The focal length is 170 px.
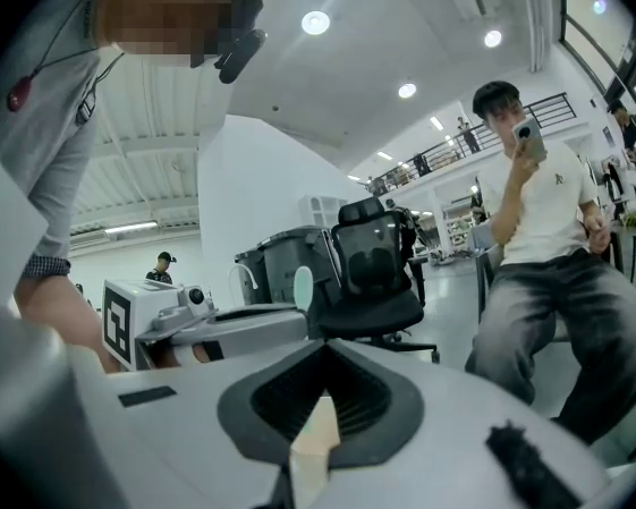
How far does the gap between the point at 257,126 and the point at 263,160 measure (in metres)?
0.84

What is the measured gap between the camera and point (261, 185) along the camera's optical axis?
2446 mm

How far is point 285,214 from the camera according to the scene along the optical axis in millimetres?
2633

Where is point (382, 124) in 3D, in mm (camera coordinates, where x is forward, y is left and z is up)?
(5221, -2353, 4918)

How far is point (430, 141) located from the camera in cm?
566.4

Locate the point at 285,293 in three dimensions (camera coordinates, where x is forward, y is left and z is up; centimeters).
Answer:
(133.5, 26.3, -30.7)

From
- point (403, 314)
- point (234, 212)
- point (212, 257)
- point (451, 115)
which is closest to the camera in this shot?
point (403, 314)

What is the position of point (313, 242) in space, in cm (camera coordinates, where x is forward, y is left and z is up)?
(130.7, 3.5, 9.6)

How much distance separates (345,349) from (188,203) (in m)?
4.03

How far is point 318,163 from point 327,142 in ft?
13.79

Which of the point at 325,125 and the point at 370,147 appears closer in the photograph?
the point at 325,125

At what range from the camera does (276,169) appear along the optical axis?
266.1 cm

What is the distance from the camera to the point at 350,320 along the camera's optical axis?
30.30 inches

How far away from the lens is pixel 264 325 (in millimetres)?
112

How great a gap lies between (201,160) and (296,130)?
18.010 ft

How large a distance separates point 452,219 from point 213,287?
6479 millimetres

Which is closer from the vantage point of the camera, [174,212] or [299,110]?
[174,212]

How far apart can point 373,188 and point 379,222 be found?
20.388ft

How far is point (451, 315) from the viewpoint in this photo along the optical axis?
50.96 inches

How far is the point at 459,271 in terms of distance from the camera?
2640 millimetres

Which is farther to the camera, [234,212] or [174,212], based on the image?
[174,212]

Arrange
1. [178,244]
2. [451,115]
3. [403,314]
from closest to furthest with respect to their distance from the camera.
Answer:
[403,314] → [178,244] → [451,115]

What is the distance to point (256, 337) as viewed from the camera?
0.11 m
